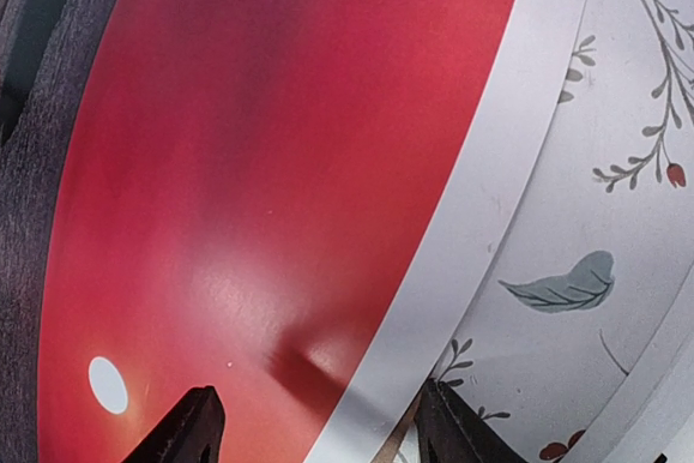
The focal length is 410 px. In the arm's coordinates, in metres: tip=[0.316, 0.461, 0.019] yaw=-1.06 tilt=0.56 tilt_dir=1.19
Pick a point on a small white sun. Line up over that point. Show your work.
Small white sun: at (107, 382)
Going straight down, the gripper lands at: (332, 388)
Offset right in the picture ≈ -0.094 m
Offset up in the picture ≈ -0.021 m
Picture right, in the arm's axes = (cos(yaw), sin(yaw)) = (cos(-1.06), sin(-1.06)) = (0.489, -0.872)
Picture up, in the arm's axes = (-sin(yaw), cos(yaw)) = (0.872, 0.489)
Move = offset right × picture right + offset up × picture up = -0.094 × (0.489, -0.872) + (-0.021) × (0.872, 0.489) = (-0.064, 0.072) m
Goal = tip + move = (0.316, 0.461) + (-0.064, 0.072) = (0.252, 0.533) m
Distance to move = √((-0.064)² + 0.072²) = 0.096 m
Lined up already (within 0.02 m)? 0.096 ≥ 0.02, so no
